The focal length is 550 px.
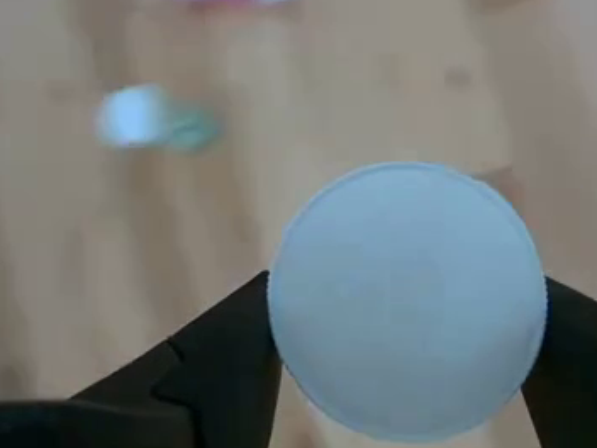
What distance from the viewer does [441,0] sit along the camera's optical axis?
10.40 inches

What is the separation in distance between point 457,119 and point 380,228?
199mm

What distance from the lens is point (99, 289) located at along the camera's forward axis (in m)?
0.337

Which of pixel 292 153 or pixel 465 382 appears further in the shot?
pixel 292 153

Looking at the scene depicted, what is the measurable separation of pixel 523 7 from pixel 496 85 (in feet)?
0.129

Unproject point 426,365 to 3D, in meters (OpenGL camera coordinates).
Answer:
(0.020, -0.022, -0.084)

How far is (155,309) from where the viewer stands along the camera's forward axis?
325mm

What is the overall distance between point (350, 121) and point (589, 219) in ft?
0.414

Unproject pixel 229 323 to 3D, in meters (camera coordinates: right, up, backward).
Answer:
(-0.010, -0.014, -0.082)

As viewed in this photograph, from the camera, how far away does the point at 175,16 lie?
31.1cm

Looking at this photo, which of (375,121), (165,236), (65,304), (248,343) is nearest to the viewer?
(248,343)

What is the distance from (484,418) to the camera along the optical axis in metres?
0.083

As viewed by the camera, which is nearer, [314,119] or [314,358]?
[314,358]

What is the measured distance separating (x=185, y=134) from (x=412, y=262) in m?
0.231

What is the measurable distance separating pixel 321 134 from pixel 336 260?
0.685ft

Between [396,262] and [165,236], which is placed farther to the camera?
[165,236]

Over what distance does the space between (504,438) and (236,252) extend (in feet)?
0.549

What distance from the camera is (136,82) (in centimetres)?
32.1

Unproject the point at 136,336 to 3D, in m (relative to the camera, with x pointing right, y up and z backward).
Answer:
(-0.093, -0.065, -0.330)

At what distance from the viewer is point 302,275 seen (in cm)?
8.7

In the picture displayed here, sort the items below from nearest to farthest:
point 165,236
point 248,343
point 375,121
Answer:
1. point 248,343
2. point 375,121
3. point 165,236

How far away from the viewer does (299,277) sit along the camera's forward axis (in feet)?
0.286

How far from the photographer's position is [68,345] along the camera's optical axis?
13.60 inches
